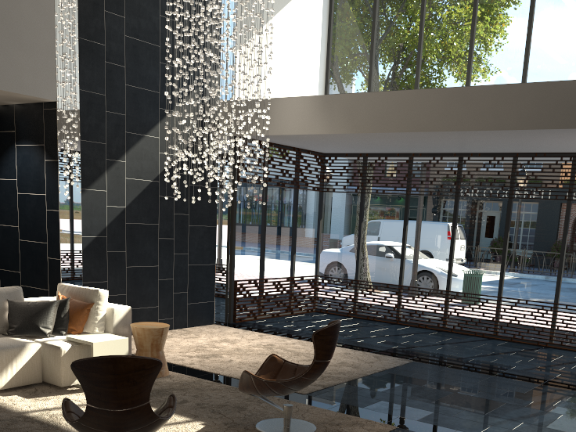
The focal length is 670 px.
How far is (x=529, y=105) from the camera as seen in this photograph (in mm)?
7855

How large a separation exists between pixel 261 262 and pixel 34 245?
12.1 ft

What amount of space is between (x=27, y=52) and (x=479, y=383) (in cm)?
606

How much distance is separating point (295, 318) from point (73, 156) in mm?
4659

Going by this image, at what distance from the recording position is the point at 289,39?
11538mm

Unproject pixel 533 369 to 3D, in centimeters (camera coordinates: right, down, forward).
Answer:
(307, 187, 809)

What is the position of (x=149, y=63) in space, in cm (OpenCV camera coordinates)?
(-174, -187, 928)

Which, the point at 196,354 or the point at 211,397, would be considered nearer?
the point at 211,397

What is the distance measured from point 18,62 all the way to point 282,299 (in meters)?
5.54

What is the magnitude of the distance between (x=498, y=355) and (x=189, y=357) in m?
4.17

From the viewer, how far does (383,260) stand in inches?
454

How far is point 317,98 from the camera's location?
9635 mm

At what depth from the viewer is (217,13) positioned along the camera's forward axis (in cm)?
900

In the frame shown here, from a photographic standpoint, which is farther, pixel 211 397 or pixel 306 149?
pixel 306 149

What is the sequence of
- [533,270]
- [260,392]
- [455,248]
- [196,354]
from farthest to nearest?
[455,248]
[533,270]
[196,354]
[260,392]

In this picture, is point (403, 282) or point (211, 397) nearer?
point (211, 397)

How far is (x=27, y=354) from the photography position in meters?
6.15

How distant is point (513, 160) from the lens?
10199 millimetres

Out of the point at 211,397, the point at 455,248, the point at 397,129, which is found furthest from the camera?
the point at 455,248

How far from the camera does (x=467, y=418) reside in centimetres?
577

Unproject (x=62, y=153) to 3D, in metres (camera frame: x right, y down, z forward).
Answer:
(-2.58, -0.67, 8.27)

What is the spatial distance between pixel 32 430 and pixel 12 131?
4.80m

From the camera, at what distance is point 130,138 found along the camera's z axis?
9039 millimetres
